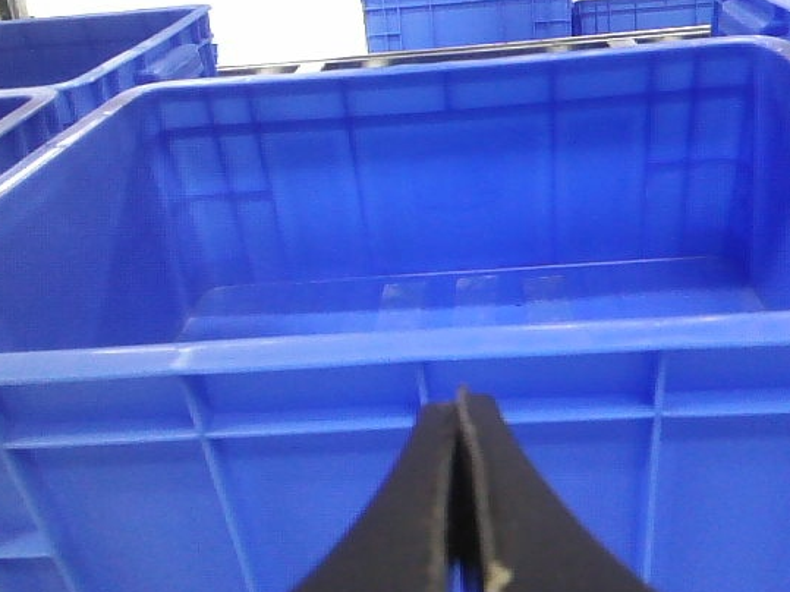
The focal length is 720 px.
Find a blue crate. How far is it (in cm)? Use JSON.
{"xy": [528, 9], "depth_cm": 138.5}
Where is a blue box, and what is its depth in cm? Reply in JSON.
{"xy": [642, 12], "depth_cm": 163.1}
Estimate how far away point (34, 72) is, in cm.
79.6
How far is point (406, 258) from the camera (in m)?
0.531
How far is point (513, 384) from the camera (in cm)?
20.4
